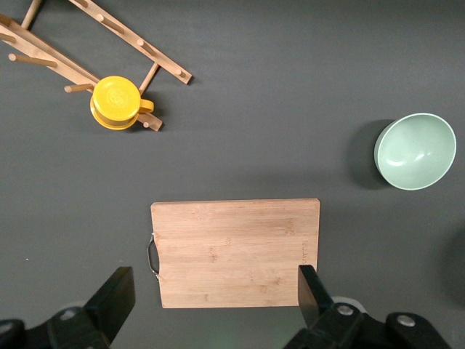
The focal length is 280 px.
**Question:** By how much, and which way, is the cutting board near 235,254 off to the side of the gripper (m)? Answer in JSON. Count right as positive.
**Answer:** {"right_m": 0.010}

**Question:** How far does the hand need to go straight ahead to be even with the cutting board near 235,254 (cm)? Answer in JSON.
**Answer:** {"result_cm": 40.2}

